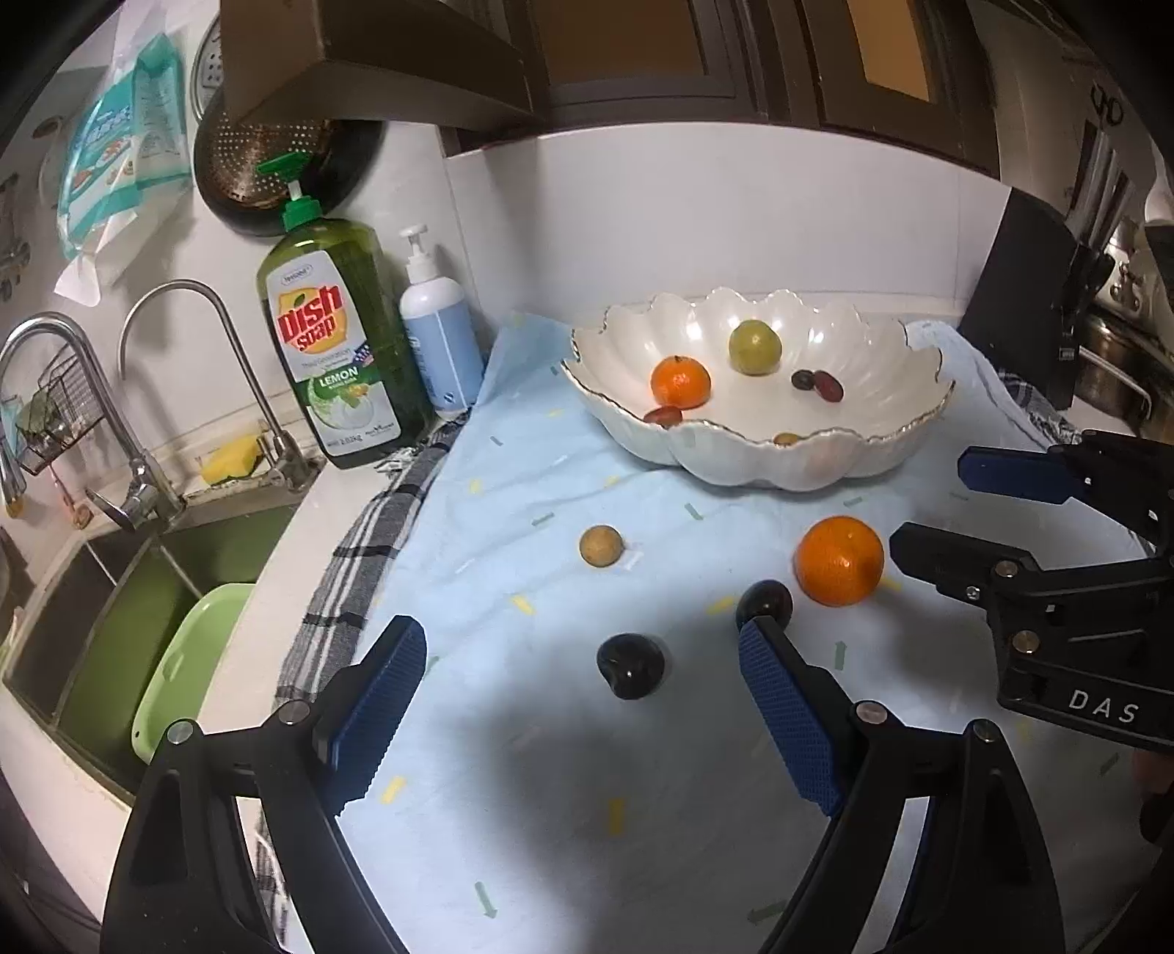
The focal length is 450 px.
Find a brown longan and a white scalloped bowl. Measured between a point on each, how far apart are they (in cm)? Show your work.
Brown longan: at (600, 546), depth ≈ 23.4 cm
White scalloped bowl: at (734, 463), depth ≈ 22.0 cm
Offset in the image plane ≈ 8.0 cm
Depth offset = 23.4 − 22.0 = 1.4 cm
Total distance = √(offset in the image plane² + depth offset²) = √(8.0² + 1.4²) = 8.1 cm
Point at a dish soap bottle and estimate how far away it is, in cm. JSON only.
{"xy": [334, 346], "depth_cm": 31.2}
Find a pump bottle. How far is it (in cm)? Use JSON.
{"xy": [439, 331], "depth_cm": 35.4}
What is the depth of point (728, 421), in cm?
32.4
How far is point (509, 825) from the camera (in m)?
0.137
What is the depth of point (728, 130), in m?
0.305
